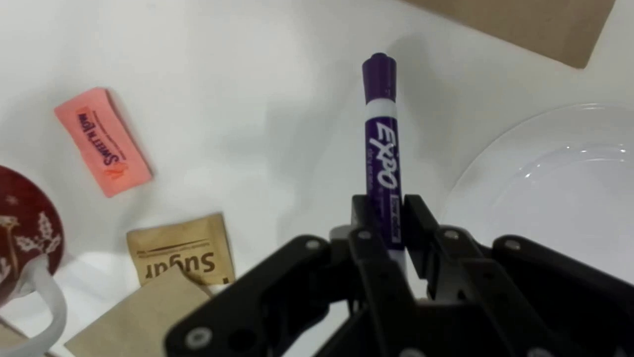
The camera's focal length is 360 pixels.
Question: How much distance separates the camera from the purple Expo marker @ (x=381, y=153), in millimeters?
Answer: 168 millimeters from the camera.

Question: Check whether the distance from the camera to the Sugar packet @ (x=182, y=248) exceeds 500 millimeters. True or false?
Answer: False.

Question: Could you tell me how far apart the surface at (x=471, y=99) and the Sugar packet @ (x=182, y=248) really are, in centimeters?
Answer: Estimated: 19.9 centimeters.

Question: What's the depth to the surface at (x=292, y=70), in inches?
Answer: Maybe 8.3 inches.

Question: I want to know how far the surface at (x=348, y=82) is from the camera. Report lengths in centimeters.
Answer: That's 21.3 centimeters.

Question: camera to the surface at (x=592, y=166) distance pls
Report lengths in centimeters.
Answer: Around 22.6 centimeters.

